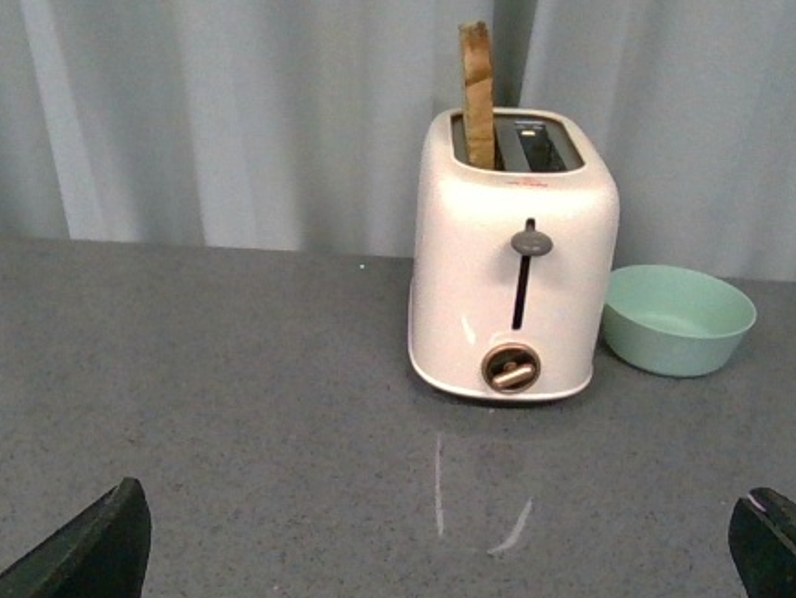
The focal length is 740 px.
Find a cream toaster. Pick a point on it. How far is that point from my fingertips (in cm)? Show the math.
Where the fingertips would meet: pixel (433, 511), depth ≈ 10.2 cm
Cream toaster: pixel (513, 240), depth ≈ 44.0 cm
Ahead = object depth − fingertip depth = 44.0 − 10.2 = 33.8 cm
Right of the fingertips ≈ 7.8 cm
Down from the fingertips ≈ -9.1 cm
Straight-line distance = √(ahead² + right² + down²) = √(33.8² + 7.8² + (-9.1)²) = 35.9 cm
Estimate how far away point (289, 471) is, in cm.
46.9
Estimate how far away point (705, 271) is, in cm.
73.5
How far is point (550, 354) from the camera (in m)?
0.494
